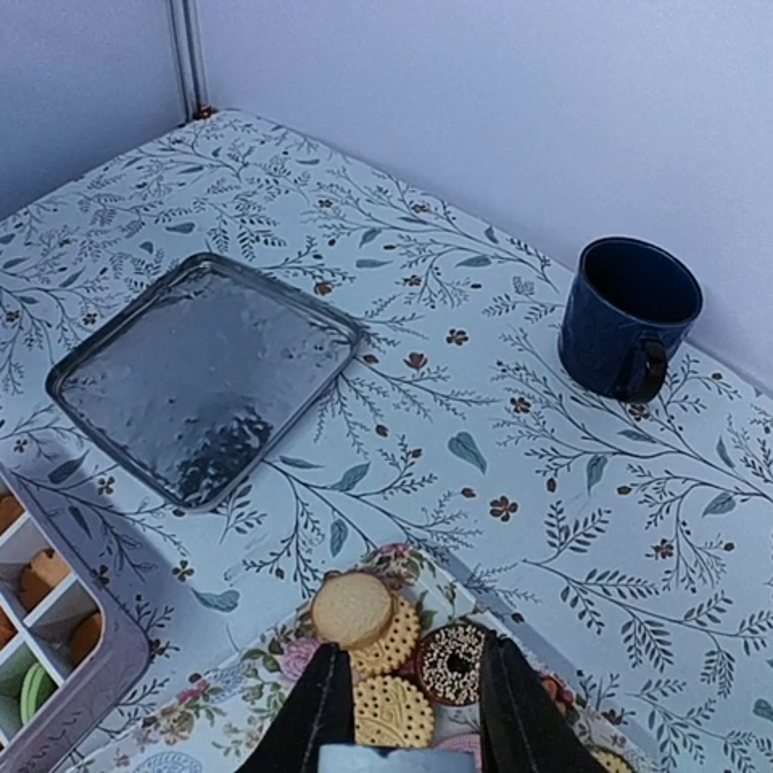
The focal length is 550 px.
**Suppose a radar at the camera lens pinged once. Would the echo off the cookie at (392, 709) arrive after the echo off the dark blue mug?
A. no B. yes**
A

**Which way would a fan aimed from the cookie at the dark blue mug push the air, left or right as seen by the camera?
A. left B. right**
B

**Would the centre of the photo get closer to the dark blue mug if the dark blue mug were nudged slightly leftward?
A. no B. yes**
B

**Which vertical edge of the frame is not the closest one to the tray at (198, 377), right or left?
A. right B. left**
A

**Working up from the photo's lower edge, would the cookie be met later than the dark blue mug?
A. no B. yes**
A

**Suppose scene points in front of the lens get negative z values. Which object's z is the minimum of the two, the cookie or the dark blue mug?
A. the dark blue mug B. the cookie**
A

